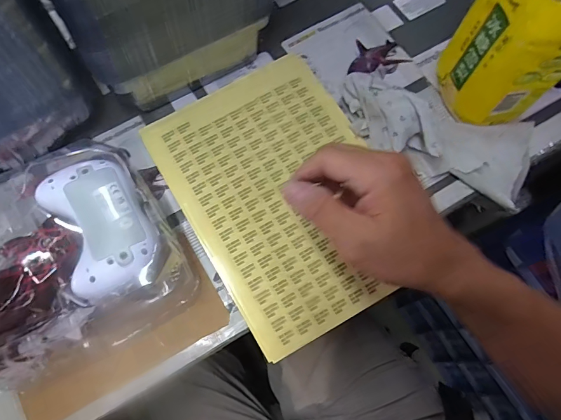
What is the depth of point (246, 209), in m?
0.409
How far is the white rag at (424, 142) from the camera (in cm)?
39.8
